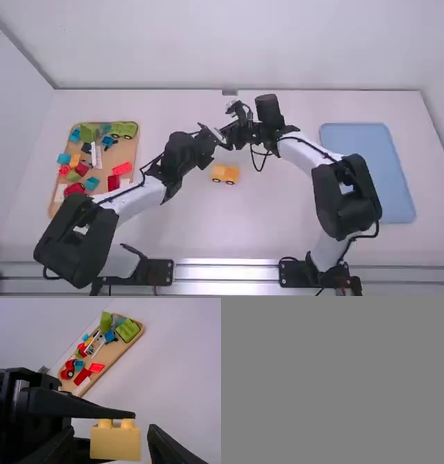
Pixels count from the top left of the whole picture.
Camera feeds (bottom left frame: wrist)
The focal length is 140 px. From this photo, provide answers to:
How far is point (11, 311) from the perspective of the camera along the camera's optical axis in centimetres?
57.9

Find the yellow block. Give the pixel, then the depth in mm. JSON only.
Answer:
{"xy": [115, 443], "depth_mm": 88}

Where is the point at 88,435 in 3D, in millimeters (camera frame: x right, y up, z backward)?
(-57, -136, -351)

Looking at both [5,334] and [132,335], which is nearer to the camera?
[132,335]

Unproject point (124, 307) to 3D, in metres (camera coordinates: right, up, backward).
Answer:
(0.056, 0.320, -0.573)

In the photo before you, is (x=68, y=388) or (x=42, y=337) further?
(x=42, y=337)

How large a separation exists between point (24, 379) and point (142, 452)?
23.0 cm

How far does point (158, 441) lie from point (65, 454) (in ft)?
0.180

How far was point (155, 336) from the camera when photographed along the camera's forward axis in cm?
37.4

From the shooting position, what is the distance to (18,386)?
0.107 m

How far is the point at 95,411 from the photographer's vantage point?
4.07 inches

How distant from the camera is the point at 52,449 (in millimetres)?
62

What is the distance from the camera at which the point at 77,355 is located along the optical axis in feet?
1.862

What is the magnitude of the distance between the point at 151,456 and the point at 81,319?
73.3 centimetres

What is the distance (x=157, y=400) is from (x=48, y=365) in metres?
0.679

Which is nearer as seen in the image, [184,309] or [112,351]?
[184,309]

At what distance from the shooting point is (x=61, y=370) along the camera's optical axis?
64.7 centimetres

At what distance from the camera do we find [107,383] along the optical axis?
0.403 metres
